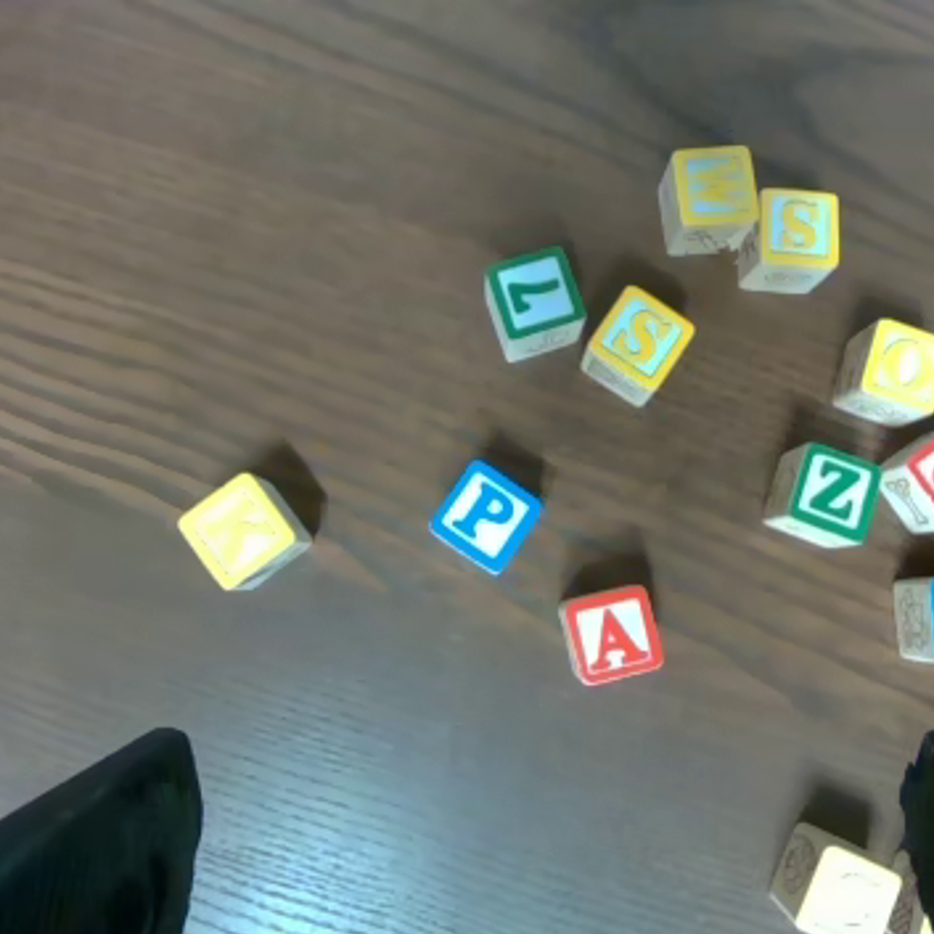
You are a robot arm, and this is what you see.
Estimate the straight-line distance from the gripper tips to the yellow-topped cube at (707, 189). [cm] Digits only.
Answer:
27.5
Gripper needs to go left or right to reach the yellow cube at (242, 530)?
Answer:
left
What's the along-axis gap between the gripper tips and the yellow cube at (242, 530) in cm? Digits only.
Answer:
18.6
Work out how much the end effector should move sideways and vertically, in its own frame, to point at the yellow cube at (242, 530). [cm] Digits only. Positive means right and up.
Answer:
[-10.4, -7.5]
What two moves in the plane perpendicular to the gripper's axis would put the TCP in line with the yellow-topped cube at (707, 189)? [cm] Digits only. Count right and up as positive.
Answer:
[6.1, 2.7]
